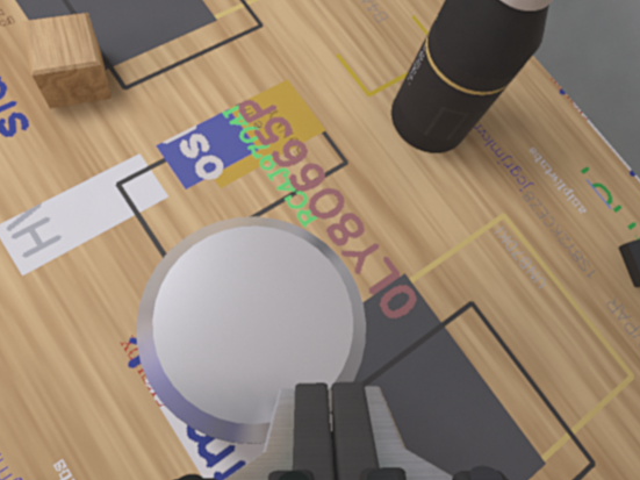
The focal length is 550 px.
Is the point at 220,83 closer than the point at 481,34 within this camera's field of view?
No

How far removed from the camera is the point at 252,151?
28.6cm

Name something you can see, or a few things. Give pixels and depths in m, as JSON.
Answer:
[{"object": "can", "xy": [246, 324], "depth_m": 0.122}, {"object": "block", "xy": [65, 59], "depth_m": 0.252}, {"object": "bottle", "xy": [472, 55], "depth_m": 0.230}]

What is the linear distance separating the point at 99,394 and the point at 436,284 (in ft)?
0.548

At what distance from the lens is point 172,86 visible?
29.0cm

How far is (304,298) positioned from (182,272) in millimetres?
28

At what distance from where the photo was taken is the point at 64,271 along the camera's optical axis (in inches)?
9.82

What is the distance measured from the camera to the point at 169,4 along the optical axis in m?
0.307

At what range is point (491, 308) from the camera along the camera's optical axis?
27.9 centimetres

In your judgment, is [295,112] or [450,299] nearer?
[450,299]

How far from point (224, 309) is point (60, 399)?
0.151m

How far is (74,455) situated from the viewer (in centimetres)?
22.5

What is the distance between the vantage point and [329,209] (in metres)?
0.282

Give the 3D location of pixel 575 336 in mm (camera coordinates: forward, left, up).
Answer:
(282, -132, -50)

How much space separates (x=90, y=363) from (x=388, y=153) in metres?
0.182

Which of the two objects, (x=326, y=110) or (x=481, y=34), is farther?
(x=326, y=110)

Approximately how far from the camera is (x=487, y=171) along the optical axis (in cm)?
30.6

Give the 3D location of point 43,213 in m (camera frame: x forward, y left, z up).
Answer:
(0.257, 0.131, 0.013)
